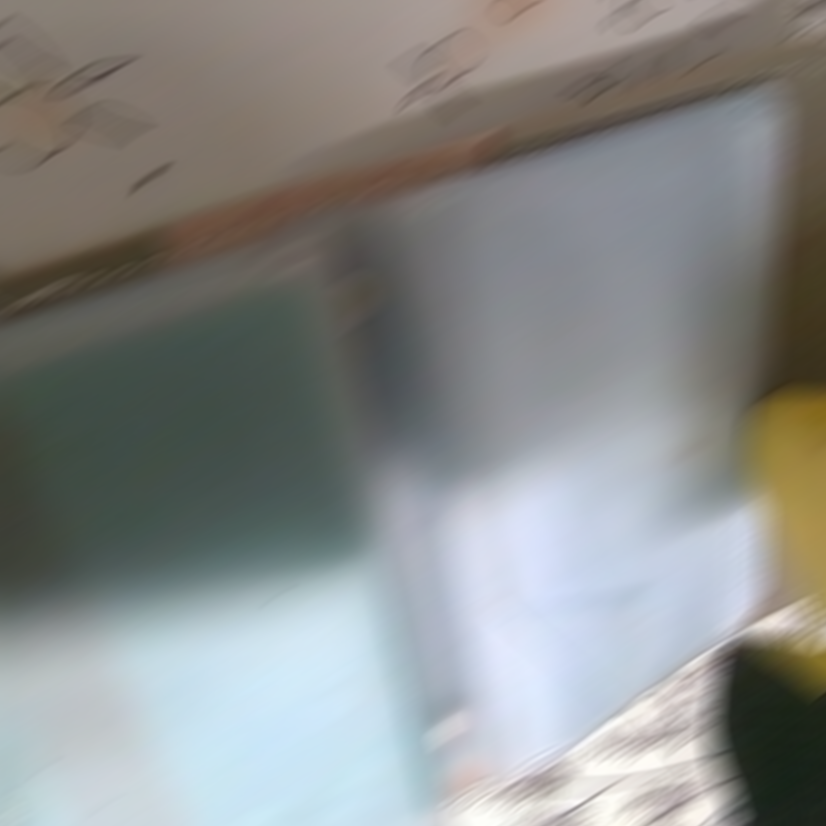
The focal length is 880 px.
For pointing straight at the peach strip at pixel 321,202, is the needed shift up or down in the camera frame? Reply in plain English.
To aim directly at the peach strip at pixel 321,202, the end effector must shift, in its own camera frame, up.

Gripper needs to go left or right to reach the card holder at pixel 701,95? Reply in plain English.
Aligning the TCP with the card holder at pixel 701,95 requires a shift to the right.

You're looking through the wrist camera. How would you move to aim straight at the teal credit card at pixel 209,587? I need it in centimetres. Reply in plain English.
In the wrist camera view, aligning the jaws with the teal credit card at pixel 209,587 takes a move of 1.6 centimetres to the left and 0.1 centimetres up.

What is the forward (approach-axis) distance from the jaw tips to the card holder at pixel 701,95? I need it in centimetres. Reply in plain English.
The fingertips would draw level with the card holder at pixel 701,95 after a forward move of 5.9 centimetres.

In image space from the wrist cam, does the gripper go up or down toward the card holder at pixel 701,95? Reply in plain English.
In the wrist camera frame, the gripper points at the card holder at pixel 701,95 by going up.

